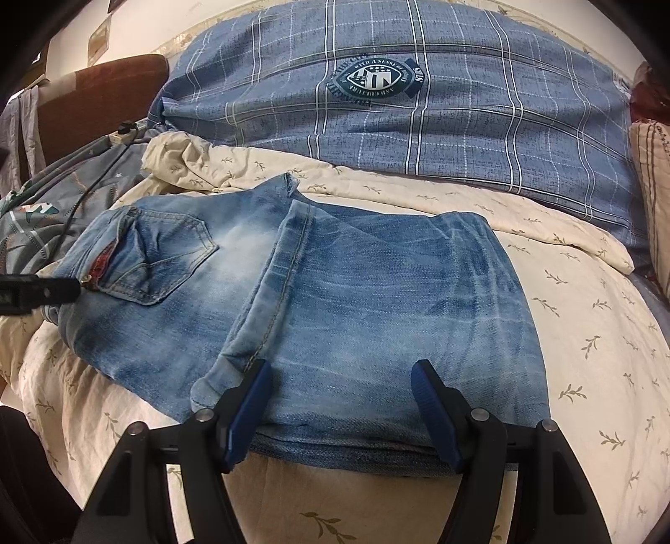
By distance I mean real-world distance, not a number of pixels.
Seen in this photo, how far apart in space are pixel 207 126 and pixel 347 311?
47.4 cm

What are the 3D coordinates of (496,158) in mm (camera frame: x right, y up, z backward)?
(233, 203, -290)

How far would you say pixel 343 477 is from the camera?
0.091 meters

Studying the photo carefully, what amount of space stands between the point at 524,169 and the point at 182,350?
45.1 cm

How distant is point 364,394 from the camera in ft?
0.352

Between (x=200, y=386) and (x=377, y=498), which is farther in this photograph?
(x=200, y=386)

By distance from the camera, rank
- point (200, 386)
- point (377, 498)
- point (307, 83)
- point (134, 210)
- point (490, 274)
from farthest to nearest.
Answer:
1. point (307, 83)
2. point (134, 210)
3. point (490, 274)
4. point (200, 386)
5. point (377, 498)

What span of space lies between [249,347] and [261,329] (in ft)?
0.041

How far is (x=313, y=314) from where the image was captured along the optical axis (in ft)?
0.474

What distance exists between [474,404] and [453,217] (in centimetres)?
14.2

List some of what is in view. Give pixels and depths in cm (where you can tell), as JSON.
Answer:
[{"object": "cream leaf-print sheet", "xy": [586, 334]}, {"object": "folded jeans", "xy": [377, 293], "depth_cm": 14.8}, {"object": "blue plaid quilt", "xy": [460, 125], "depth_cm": 29.3}]

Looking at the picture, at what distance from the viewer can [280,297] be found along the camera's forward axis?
0.150 m

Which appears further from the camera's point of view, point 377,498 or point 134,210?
point 134,210

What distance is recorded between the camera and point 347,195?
297 millimetres

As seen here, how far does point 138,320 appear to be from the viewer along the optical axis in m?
0.129

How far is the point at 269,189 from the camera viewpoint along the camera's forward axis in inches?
9.38

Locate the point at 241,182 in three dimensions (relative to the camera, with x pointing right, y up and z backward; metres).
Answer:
(-0.154, 0.177, -0.356)

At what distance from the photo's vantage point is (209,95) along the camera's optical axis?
1.223 ft
